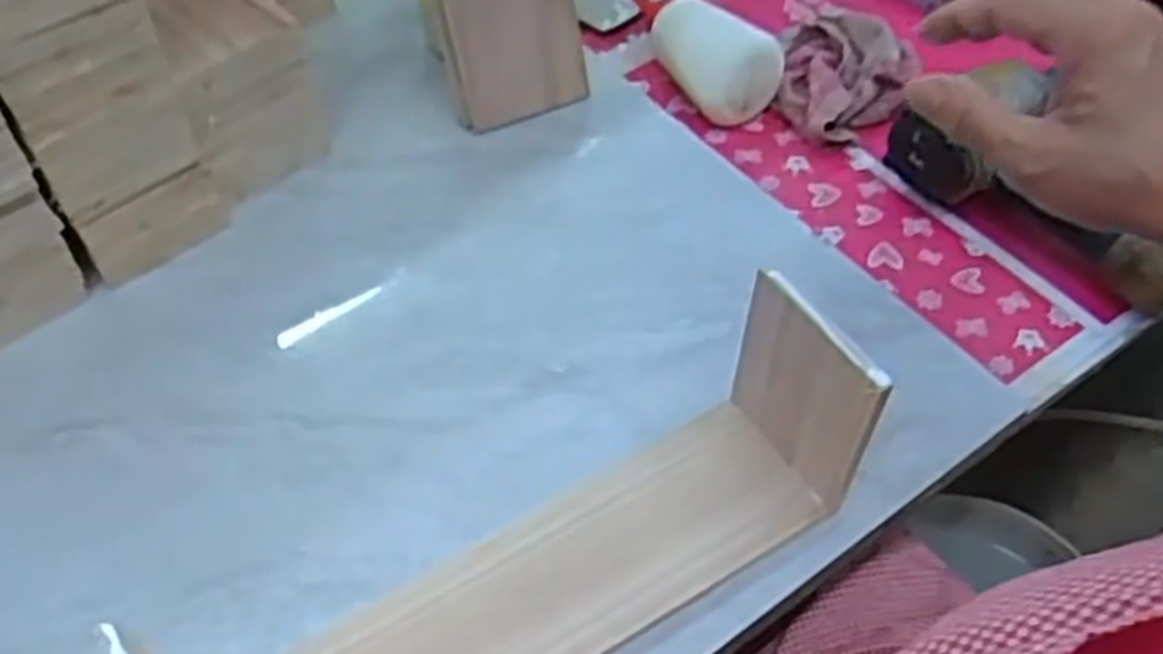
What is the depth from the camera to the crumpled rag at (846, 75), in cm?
74.6
